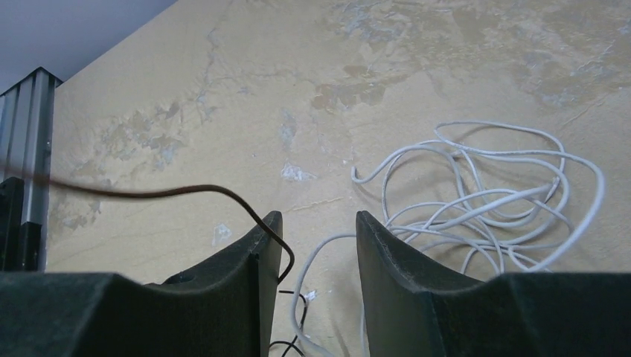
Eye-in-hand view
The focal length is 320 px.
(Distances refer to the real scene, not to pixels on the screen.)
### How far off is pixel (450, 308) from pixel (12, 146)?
54 cm

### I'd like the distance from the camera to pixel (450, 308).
5 cm

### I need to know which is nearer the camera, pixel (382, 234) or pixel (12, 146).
Pixel (382, 234)

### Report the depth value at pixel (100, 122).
36 cm

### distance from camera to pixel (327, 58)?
27 cm

